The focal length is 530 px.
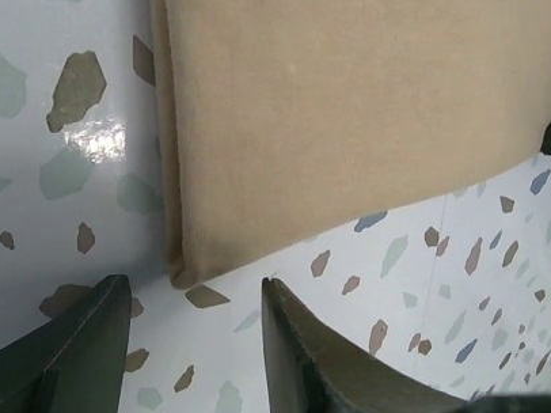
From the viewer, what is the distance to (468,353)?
1.040 feet

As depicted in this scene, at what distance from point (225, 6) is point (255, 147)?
0.04m

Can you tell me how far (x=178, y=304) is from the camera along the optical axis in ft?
0.54

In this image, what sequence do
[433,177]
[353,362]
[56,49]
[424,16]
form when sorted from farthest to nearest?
[433,177] > [424,16] > [56,49] > [353,362]

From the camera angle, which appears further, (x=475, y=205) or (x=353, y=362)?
(x=475, y=205)

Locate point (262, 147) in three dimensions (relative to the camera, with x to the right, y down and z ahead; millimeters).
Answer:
(-4, -17, 155)

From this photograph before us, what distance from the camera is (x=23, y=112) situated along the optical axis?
0.380 feet

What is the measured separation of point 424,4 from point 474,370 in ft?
0.77

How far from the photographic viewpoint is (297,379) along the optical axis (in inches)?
3.24

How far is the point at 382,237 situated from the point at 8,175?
150 millimetres

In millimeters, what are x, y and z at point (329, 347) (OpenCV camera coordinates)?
(9, 25, 95)

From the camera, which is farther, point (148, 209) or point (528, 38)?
point (528, 38)

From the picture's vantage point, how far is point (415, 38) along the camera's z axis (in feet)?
0.60

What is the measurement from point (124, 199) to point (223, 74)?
43mm

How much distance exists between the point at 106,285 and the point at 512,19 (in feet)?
0.60

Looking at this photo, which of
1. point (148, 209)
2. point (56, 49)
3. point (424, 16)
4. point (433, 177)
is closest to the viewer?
point (56, 49)

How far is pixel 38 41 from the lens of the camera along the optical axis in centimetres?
11.3

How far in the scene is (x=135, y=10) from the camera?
125 mm

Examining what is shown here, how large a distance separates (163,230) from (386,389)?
0.301 feet

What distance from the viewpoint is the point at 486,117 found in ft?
0.74

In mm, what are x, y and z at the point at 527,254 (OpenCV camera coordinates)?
(145, 28, 321)

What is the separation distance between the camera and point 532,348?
38.1 cm

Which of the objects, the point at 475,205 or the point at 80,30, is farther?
the point at 475,205
